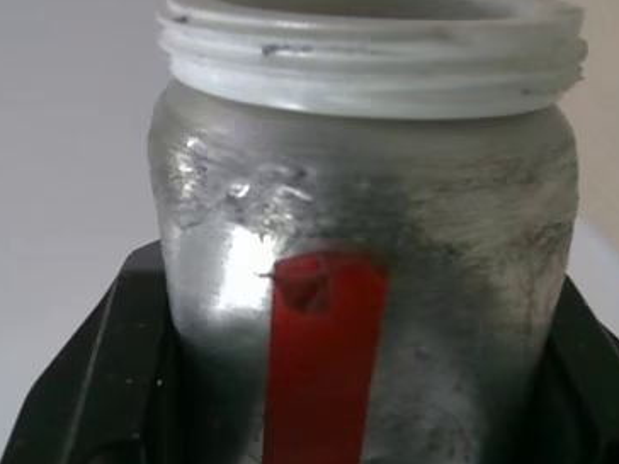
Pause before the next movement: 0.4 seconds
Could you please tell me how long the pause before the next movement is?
0.4 seconds

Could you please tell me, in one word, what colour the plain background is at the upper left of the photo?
Grey

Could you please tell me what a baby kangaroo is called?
A joey

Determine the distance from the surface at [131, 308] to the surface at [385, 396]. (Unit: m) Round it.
0.03

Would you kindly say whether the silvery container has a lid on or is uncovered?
Uncovered, with no lid

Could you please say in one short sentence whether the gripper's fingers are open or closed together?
The gripper's fingers are open, spread apart on either side of the container.

